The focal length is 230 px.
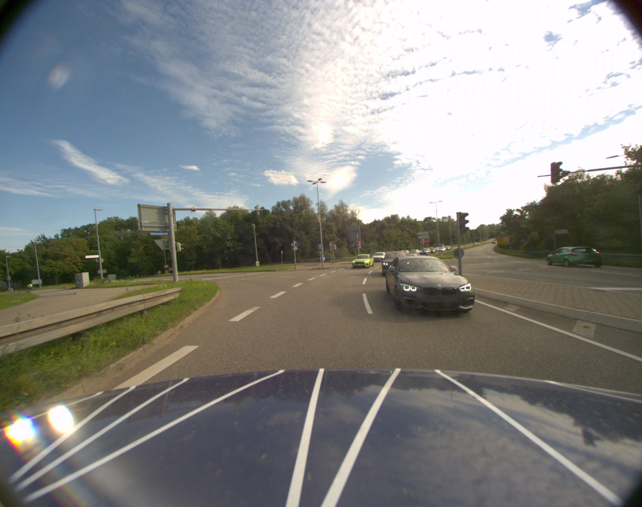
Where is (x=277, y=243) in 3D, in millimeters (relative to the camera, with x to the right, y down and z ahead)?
(-10029, -2795, 50204)

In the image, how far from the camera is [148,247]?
2427 inches

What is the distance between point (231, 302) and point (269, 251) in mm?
46715

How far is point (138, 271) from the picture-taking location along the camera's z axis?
67.1 m

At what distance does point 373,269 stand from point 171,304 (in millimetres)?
18308

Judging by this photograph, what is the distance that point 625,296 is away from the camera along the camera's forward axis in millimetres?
7245

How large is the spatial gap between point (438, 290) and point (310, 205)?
64366mm

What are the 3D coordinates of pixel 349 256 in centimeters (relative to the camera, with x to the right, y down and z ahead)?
(685, 13, 5777)

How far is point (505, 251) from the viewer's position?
146 ft

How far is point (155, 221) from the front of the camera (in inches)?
584

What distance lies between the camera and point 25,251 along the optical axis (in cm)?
7248

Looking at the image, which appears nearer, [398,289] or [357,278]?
[398,289]

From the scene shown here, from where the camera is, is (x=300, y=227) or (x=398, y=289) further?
(x=300, y=227)

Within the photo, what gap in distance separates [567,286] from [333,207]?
57105 millimetres

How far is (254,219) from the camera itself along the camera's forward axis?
48.4 metres

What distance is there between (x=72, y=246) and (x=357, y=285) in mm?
111114

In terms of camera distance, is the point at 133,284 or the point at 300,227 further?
the point at 300,227

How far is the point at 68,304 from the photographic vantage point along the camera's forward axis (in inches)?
359

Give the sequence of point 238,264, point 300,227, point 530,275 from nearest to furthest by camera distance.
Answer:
1. point 530,275
2. point 300,227
3. point 238,264

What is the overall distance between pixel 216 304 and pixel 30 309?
695cm

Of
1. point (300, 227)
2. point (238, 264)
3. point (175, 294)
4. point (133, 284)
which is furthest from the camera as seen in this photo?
point (238, 264)

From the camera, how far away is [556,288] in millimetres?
8184

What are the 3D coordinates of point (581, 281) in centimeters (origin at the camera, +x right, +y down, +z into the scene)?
(1163, 116, 1011)
